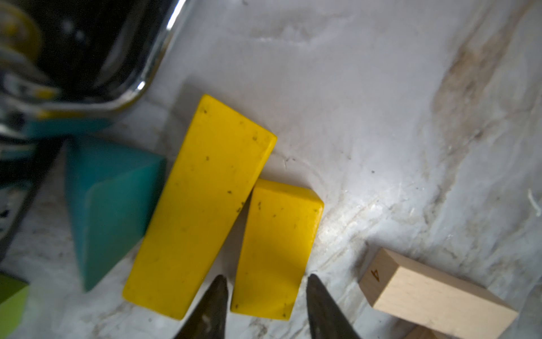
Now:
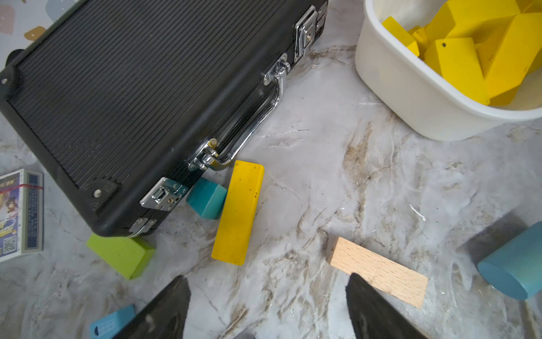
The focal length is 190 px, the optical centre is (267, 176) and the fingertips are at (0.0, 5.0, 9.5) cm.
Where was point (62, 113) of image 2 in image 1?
out of view
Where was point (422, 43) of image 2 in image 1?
out of view
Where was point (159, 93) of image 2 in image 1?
out of view
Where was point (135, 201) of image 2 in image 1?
out of view
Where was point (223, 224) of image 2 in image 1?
[150, 249]
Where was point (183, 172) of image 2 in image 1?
out of view
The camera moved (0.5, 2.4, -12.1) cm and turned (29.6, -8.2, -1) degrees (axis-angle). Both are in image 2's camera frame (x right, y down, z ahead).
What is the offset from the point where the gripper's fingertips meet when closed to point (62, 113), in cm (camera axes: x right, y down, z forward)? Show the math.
In image 1: out of view, so can't triangulate
Estimated depth ~ 16.8 cm
Right of the camera ~ -18.2 cm
Down from the camera ~ -5.2 cm
From the fingertips = (right, down, depth) - fingertips = (-18.2, -5.2, 16.8) - (0.0, 5.0, 9.5) = (-18.2, -10.2, 7.3) cm
Would the fingertips close on that exact spot? no
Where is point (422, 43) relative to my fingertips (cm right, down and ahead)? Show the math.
In image 1: out of view, so can't triangulate
Estimated depth ~ 17.7 cm
Right of the camera ~ 14.5 cm
Down from the camera ~ -11.6 cm
From the fingertips = (right, down, depth) - fingertips = (14.5, -11.6, 17.7) - (0.0, 5.0, 9.5) = (14.5, -16.6, 8.2) cm
Would the fingertips close on that exact spot? no
